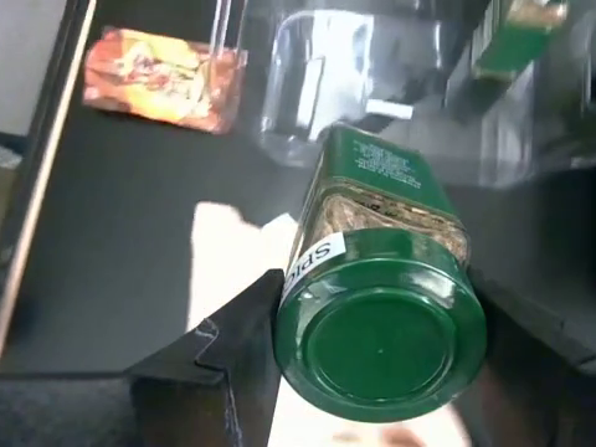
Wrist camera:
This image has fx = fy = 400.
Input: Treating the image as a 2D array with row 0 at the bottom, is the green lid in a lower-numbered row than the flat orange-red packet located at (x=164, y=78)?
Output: Yes
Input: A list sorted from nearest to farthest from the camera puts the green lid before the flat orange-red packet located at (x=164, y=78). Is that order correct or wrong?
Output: Correct
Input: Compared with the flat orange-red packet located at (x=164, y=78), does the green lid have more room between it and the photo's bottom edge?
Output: No
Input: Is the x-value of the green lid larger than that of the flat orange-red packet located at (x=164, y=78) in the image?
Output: Yes
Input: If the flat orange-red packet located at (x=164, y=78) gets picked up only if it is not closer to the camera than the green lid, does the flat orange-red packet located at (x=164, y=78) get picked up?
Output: Yes
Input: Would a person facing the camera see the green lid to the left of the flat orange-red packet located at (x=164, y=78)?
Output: Yes
